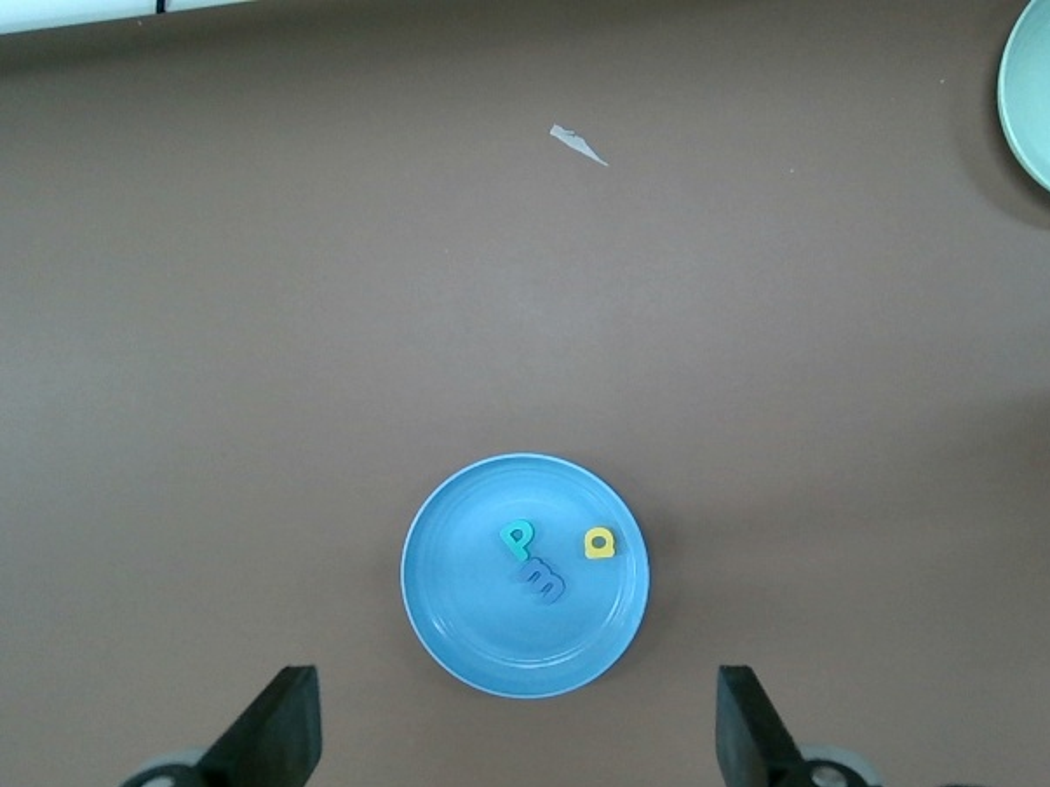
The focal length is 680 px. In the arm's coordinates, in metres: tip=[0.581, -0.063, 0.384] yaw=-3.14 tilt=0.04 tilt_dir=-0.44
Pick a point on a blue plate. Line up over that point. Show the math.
Blue plate: at (458, 613)
Going straight down, the gripper lands at: (569, 471)
Error right in the picture ~ -0.093 m
Error up in the picture ~ -0.119 m
Picture right, in the arm's axes = (cos(yaw), sin(yaw)) = (cos(-3.14), sin(-3.14)) = (-1.000, -0.002)
Picture up, in the arm's axes = (-sin(yaw), cos(yaw)) = (0.002, -1.000)
Move = error right * picture right + error up * picture up = -0.093 * (-1.000, -0.002) + (-0.119) * (0.002, -1.000) = (0.093, 0.119) m
New position = tip + move = (0.581, -0.063) + (0.093, 0.119) = (0.674, 0.056) m
Length of the move = sqrt(0.093**2 + 0.119**2) = 0.151 m
Lined up to begin with (within 0.02 m)? 0.151 >= 0.02, so no
